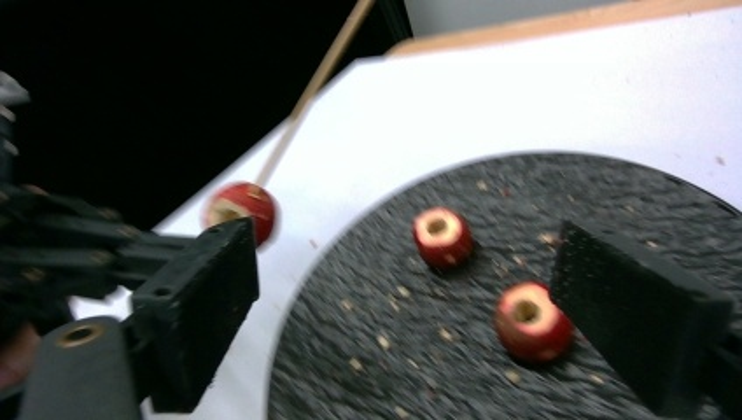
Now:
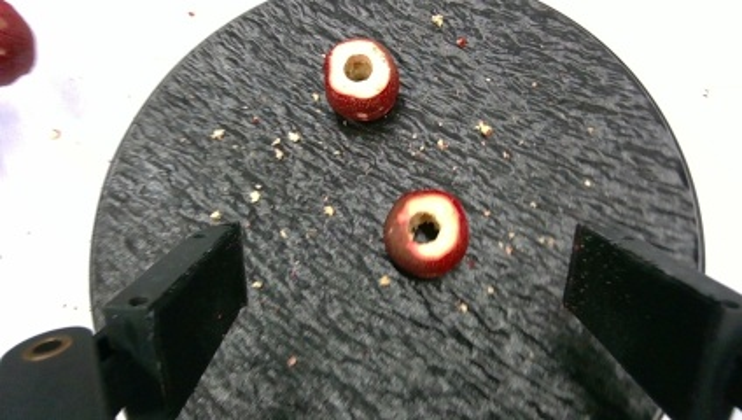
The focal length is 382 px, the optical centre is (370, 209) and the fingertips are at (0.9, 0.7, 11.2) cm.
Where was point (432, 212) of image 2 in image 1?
[527, 298]
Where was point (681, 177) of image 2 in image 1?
[726, 210]
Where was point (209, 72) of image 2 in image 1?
[333, 271]
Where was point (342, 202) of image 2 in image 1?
[454, 326]
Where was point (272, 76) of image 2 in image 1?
[378, 260]
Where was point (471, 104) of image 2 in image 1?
[529, 227]
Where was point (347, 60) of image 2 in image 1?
[427, 223]
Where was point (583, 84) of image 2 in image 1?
[608, 184]
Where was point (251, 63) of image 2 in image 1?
[361, 257]
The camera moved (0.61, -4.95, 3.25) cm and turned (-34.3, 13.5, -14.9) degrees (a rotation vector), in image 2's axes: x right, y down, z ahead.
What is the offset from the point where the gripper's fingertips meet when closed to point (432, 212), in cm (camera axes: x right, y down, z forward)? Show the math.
In image 1: (527, 298)
Lens distortion: small
With the camera's turn undone = (527, 298) rotated by (34.3, -13.5, 14.9) degrees = (433, 90)
Shift in y = 90 − 212 = -122 px
Pixels from centre = 90 − 209 = -119 px
Depth = (focal length × move down − pixels from centre × move ahead) ÷ shift = (382 × (-4.95) − (-119) × 3.25) ÷ (-122) = (-1890.9 − (-386.75)) ÷ (-122) = -1504.15 ÷ (-122) = 12.3 cm
Right of the camera = (x − centre x) × depth ÷ focal length = (432 − 370) × 12.3 ÷ 382 = 2.0 cm
Down from the camera = (y − centre y) × depth ÷ focal length = (212 − 209) × 12.3 ÷ 382 = 0.1 cm
Offset = (right, down, depth) − fingertips = (2.0, 0.1, 12.3) − (0.9, 0.7, 11.2) = (1.1, -0.6, 1.1) cm
Would the fingertips close on that exact spot? maybe
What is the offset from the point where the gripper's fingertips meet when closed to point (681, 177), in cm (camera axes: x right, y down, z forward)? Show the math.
In image 1: (726, 210)
Lens distortion: small
With the camera's turn undone = (726, 210) rotated by (34.3, -13.5, 14.9) degrees = (631, 60)
Shift in y = 60 − 177 = -117 px
Pixels from centre = 60 − 209 = -149 px
Depth = (focal length × move down − pixels from centre × move ahead) ÷ shift = (382 × (-4.95) − (-149) × 3.25) ÷ (-117) = (-1890.9 − (-484.25)) ÷ (-117) = -1406.65 ÷ (-117) = 12.0 cm
Right of the camera = (x − centre x) × depth ÷ focal length = (681 − 370) × 12.0 ÷ 382 = 9.8 cm
Down from the camera = (y − centre y) × depth ÷ focal length = (177 − 209) × 12.0 ÷ 382 = -1.0 cm
Offset = (right, down, depth) − fingertips = (9.8, -1.0, 12.0) − (0.9, 0.7, 11.2) = (8.9, -1.7, 0.8) cm
Would the fingertips close on that exact spot? no
